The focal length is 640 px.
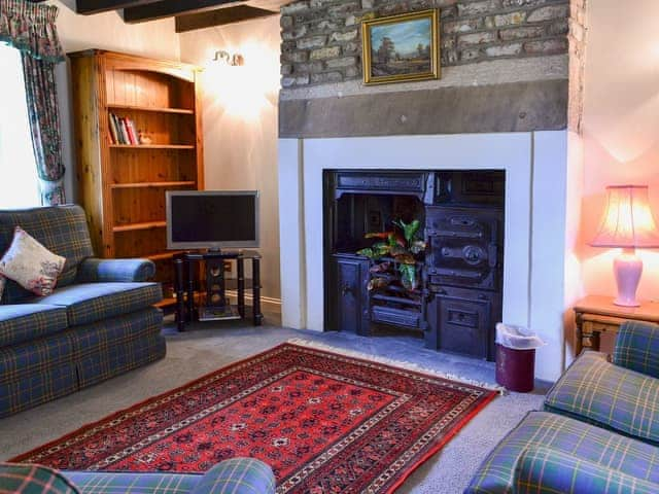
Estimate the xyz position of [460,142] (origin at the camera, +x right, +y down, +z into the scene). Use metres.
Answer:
(0.82, -0.65, 3.99)

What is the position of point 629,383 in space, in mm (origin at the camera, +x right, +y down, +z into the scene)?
(1141, 518, 2438)

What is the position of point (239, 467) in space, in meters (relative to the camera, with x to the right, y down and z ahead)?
(-0.21, 0.52, 1.51)

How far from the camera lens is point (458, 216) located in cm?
409

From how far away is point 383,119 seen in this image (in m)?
4.29

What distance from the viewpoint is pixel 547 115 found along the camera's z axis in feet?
11.9

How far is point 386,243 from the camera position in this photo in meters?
4.63

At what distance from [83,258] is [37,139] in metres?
0.99

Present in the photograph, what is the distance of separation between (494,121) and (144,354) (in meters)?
2.60

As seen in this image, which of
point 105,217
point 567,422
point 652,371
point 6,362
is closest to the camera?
point 567,422

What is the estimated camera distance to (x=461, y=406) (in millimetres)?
3391

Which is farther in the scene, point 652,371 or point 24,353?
point 24,353

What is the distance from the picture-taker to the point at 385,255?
4523 mm

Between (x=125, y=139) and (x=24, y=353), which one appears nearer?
(x=24, y=353)

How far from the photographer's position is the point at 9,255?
3.85 meters

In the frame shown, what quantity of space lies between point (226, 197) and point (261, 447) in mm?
2436

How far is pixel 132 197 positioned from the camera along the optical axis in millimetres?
5371

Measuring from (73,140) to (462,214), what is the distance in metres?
3.02

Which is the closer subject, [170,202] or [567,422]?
[567,422]

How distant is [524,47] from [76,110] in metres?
3.29

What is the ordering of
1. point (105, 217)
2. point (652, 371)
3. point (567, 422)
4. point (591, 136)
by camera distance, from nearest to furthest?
point (567, 422) < point (652, 371) < point (591, 136) < point (105, 217)

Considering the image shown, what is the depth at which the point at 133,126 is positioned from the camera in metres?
5.18

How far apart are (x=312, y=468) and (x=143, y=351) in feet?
5.72
